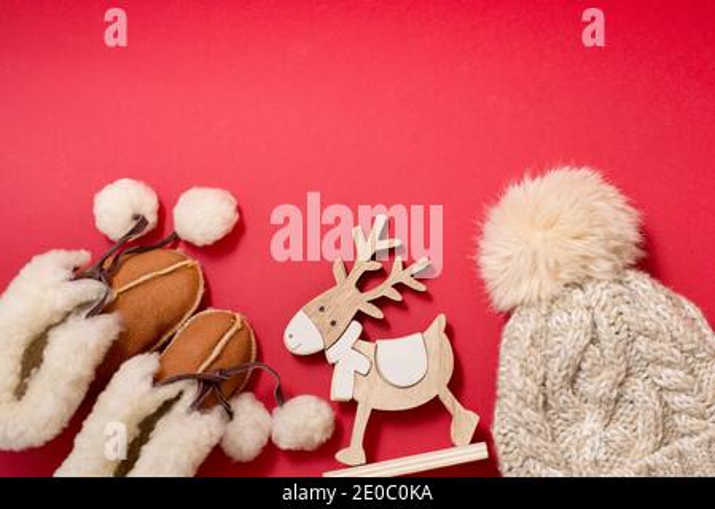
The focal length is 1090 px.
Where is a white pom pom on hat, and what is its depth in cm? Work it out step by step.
Location: (556, 236)
Edges: (480, 269), (629, 205)
Apparent size = √((629 - 480)² + (269 - 205)²) = 162 px
Physical size ≈ 10.5 cm
Depth = focal length · physical size / apparent size = 1090 · 10.5 / 162 = 70.6 cm
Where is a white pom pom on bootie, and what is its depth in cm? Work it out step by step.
Location: (247, 428)
Edges: (241, 460), (252, 393)
Apparent size = √((252 - 241)² + (460 - 393)²) = 68 px
Physical size ≈ 4.5 cm
Depth = focal length · physical size / apparent size = 1090 · 4.5 / 68 = 72.1 cm
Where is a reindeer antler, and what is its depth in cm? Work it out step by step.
Location: (370, 266)
Edges: (352, 304), (398, 239)
Apparent size = √((398 - 352)² + (304 - 239)²) = 80 px
Physical size ≈ 5.4 cm
Depth = focal length · physical size / apparent size = 1090 · 5.4 / 80 = 73.6 cm
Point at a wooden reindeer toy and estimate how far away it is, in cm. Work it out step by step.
Location: (382, 358)
Edges: (338, 260), (430, 466)
Apparent size = √((430 - 338)² + (466 - 260)²) = 226 px
Physical size ≈ 15.1 cm
Depth = focal length · physical size / apparent size = 1090 · 15.1 / 226 = 72.8 cm
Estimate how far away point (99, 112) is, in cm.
76.7
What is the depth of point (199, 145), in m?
0.77
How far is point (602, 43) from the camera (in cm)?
75.5
